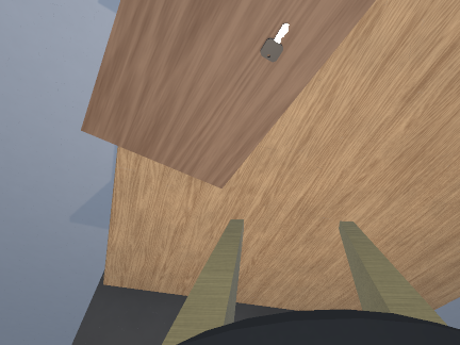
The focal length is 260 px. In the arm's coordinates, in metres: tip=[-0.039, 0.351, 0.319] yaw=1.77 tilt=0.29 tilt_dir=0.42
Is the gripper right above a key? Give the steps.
Key: pixel (274, 45)
Where the gripper would land: (263, 41)
Offset right in the picture: about 0.012 m
Offset up in the picture: about -0.003 m
Picture right, in the arm's axes = (cos(yaw), sin(yaw)) = (cos(1.77), sin(1.77)) = (-0.198, 0.980)
Picture up, in the arm's axes = (-sin(yaw), cos(yaw)) = (-0.980, -0.198)
Move = offset right * picture right + offset up * picture up = 0.012 * (-0.198, 0.980) + (-0.003) * (-0.980, -0.198) = (0.001, 0.012) m
New position = tip + move = (-0.039, 0.351) + (0.001, 0.012) = (-0.038, 0.363) m
Distance to move = sqrt(0.001^2 + 0.012^2) = 0.012 m
Lined up (within 0.02 m)? 0.012 < 0.02, so yes
